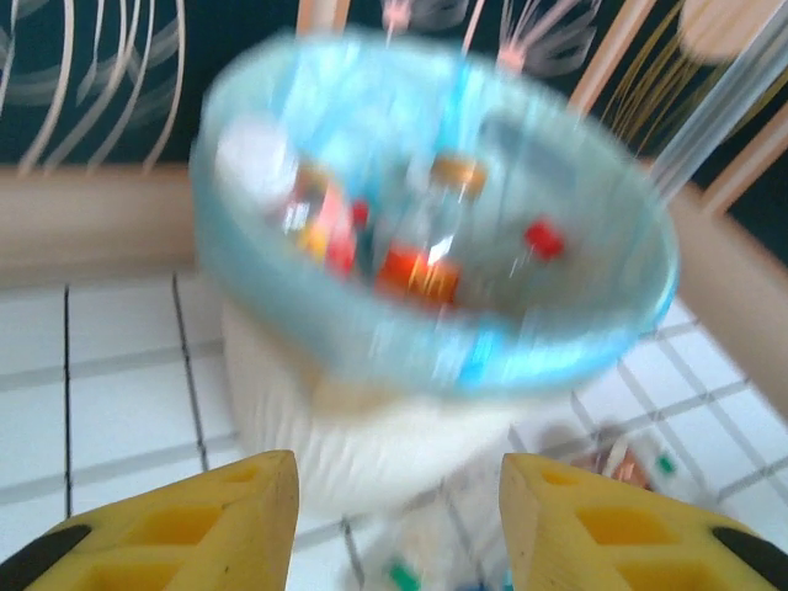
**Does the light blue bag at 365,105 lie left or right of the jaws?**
From what I can see, left.

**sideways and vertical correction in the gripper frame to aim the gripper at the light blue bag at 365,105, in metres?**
Go 0.022 m to the left and 0.041 m up.

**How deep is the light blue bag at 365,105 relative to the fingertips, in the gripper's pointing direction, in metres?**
0.307 m from the fingertips.

